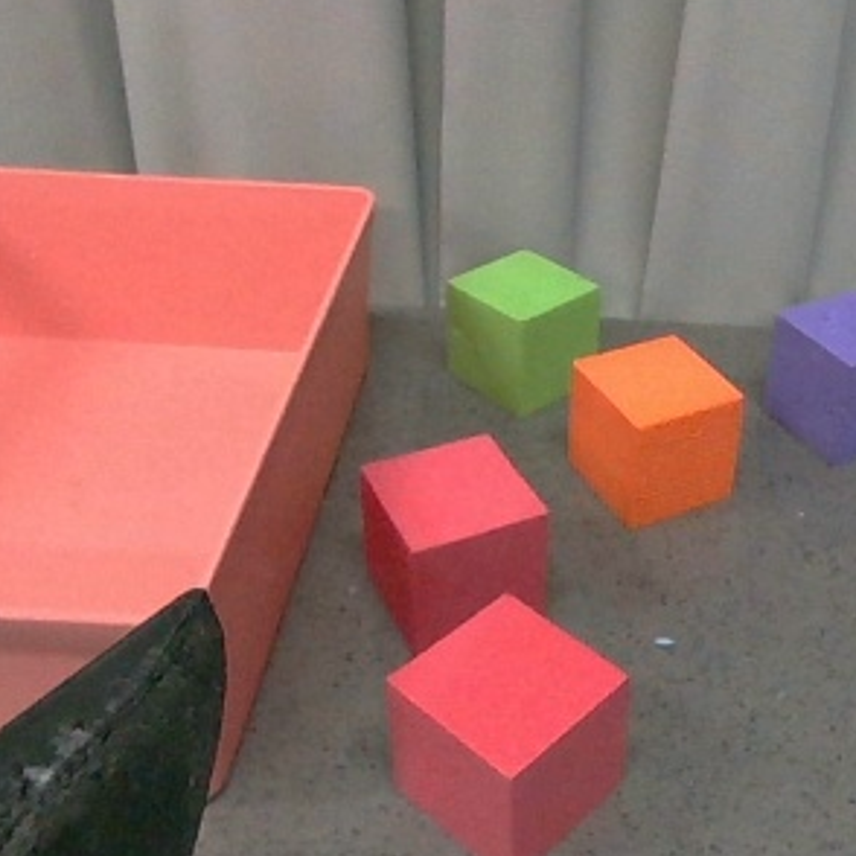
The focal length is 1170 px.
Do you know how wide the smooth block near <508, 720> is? 3.2 in.
